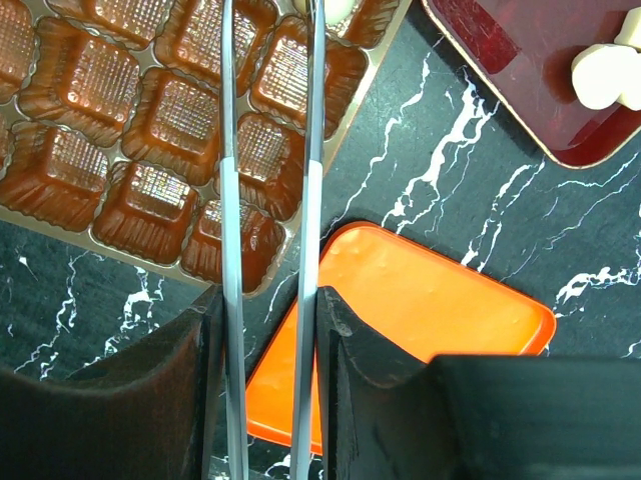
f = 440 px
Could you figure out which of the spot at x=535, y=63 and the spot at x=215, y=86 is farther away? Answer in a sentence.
The spot at x=535, y=63 is the farther one.
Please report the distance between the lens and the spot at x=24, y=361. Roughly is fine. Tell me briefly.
Somewhere near 28 centimetres.
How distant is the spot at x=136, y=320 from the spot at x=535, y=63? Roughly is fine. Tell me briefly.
About 30 centimetres, straight-line.
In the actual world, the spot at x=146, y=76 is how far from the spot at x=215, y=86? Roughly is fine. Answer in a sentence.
They're about 3 centimetres apart.
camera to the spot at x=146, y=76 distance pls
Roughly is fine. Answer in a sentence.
The depth is 21 centimetres.
